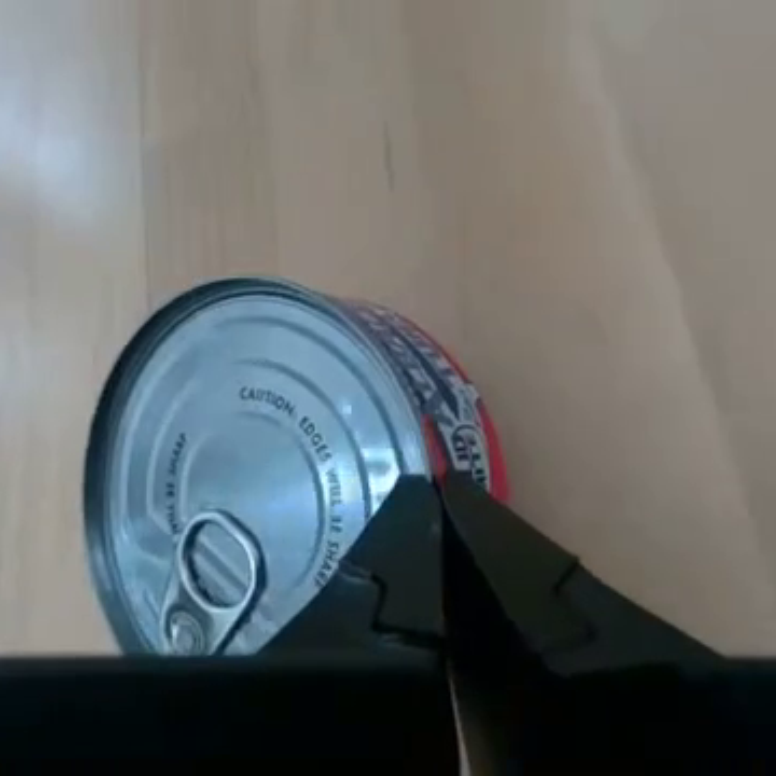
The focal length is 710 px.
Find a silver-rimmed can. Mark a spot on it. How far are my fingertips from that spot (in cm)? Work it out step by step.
Where the fingertips would meet: at (435, 507), depth ≈ 10.9 cm
Silver-rimmed can: at (285, 397), depth ≈ 12.3 cm
Forward = object depth − fingertip depth = 12.3 − 10.9 = 1.4 cm
Right of the fingertips ≈ -2.5 cm
Down from the fingertips ≈ -1.7 cm
Straight-line distance = √(forward² + right² + down²) = √(1.4² + (-2.5)² + (-1.7)²) = 3.3 cm
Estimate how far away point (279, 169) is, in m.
0.206
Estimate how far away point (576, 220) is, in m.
0.163
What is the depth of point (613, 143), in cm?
16.5
